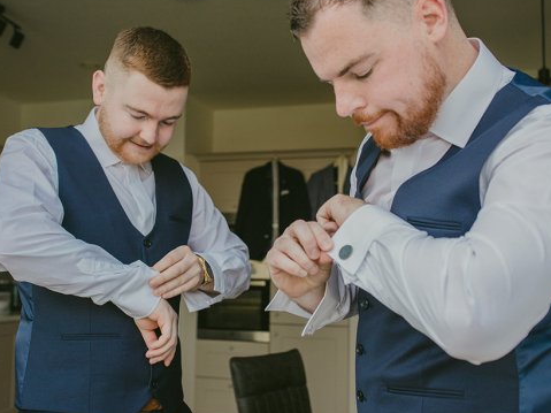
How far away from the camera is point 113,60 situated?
1552mm

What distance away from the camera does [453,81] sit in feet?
3.14

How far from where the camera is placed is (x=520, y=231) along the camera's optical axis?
69 centimetres

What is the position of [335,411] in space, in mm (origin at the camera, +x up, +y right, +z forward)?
(-1704, 498, 5371)

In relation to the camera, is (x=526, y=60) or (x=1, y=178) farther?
(x=526, y=60)

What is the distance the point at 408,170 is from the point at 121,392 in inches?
32.6

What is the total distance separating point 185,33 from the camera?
171 inches

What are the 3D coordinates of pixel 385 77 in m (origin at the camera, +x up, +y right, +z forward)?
(0.18, 0.15, 0.88)

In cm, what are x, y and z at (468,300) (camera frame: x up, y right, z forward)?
(-10, 20, 68)

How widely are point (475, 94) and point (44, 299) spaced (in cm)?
102

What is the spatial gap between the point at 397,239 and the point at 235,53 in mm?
4162

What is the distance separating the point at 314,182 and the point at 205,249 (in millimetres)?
3904

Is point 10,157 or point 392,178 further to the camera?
point 10,157

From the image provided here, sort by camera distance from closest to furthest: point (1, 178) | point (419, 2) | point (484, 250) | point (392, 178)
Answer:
point (484, 250) < point (419, 2) < point (392, 178) < point (1, 178)

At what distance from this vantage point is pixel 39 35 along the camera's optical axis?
14.3 feet

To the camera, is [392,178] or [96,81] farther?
[96,81]

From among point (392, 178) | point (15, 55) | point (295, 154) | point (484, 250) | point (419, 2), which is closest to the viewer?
point (484, 250)

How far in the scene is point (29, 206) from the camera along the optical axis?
137cm

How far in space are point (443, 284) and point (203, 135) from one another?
5.72 meters

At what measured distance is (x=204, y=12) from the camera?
13.0 feet

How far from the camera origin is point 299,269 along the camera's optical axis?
94 centimetres

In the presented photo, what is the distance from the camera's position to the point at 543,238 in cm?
69

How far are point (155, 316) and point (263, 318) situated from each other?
4.25 meters
